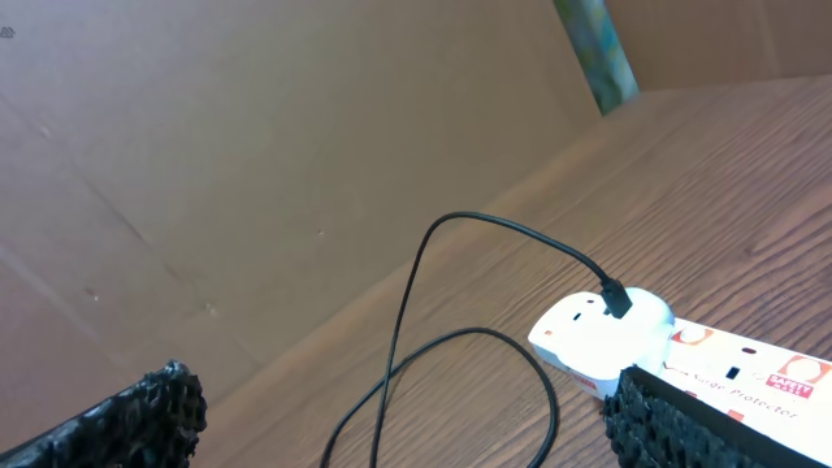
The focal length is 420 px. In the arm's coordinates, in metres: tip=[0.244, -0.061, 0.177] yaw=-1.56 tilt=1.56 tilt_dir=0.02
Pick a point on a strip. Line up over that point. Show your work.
Strip: at (767, 385)
Going straight down, the gripper lands: below the image
Error right in the image ≈ 0.103 m
Error up in the image ≈ 0.089 m
Image right, in the arm's axes = (cos(yaw), sin(yaw)) = (cos(-1.56), sin(-1.56)) = (0.011, -1.000)
Image up, in the arm's axes = (-sin(yaw), cos(yaw)) = (1.000, 0.011)
Move = error right * image right + error up * image up = 0.103 * (0.011, -1.000) + 0.089 * (1.000, 0.011) = (0.090, -0.102) m
Target = tip + move = (0.244, -0.061) + (0.090, -0.102) = (0.334, -0.163) m
Length of the move = sqrt(0.090^2 + (-0.102)^2) = 0.136 m
Lined up already (within 0.02 m)? 0.136 >= 0.02, so no
